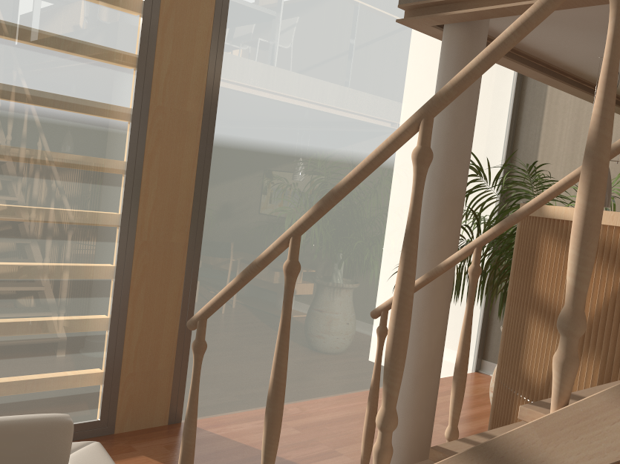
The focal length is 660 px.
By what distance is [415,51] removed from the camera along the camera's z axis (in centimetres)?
531

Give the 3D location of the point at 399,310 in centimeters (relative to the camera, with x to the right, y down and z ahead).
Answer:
(21, 19, 156)

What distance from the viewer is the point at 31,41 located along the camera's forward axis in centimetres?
336

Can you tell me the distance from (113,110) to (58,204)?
602mm

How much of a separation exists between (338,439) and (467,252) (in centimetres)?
221

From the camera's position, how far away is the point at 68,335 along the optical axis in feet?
12.1

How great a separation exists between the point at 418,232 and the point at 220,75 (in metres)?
2.85

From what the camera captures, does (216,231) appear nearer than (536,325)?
No

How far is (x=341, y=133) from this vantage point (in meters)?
4.89

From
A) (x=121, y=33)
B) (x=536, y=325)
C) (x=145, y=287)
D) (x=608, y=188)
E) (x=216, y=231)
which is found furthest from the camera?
(x=216, y=231)

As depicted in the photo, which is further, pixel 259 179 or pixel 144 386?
pixel 259 179

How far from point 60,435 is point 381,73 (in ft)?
12.3

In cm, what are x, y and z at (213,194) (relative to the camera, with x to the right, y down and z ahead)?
(-61, -24, 421)

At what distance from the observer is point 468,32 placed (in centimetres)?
290

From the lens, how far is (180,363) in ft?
13.7

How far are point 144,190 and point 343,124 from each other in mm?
1678

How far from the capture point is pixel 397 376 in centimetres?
157

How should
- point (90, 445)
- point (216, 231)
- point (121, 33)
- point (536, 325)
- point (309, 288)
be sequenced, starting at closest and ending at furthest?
point (90, 445), point (536, 325), point (121, 33), point (216, 231), point (309, 288)

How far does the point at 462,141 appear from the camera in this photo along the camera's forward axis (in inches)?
116

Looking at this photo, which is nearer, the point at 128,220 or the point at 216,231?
the point at 128,220

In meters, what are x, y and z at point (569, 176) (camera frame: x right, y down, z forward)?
(0.89, -0.19, 2.23)

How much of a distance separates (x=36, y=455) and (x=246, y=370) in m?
2.52

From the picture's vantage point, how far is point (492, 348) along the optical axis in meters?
6.48
